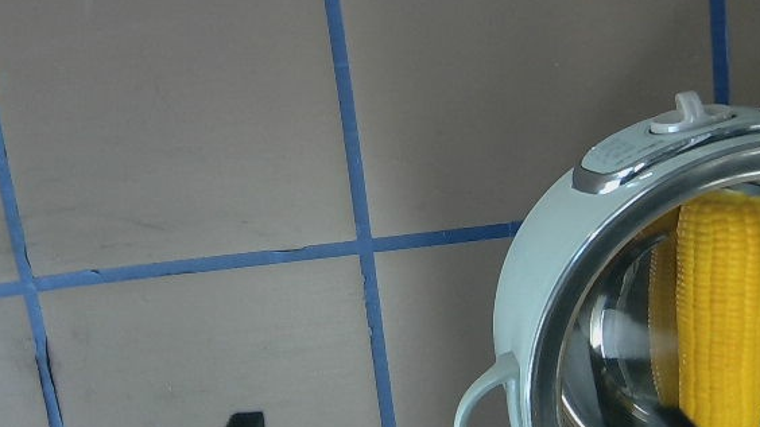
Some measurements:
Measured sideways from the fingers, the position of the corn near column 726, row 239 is 153 millimetres to the right.
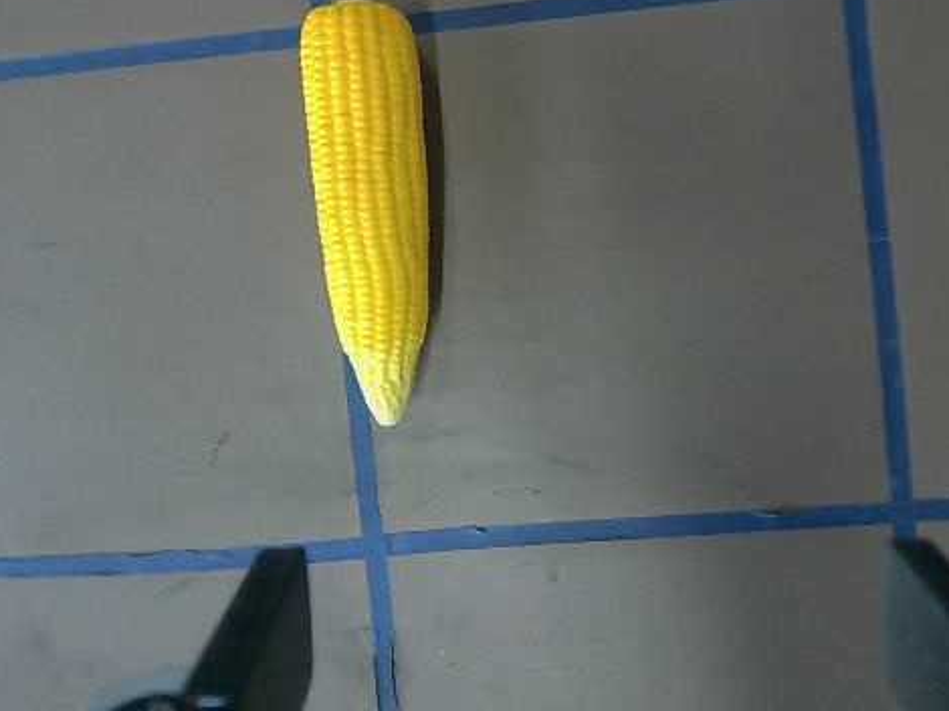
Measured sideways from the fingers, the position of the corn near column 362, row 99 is 75 millimetres to the left.
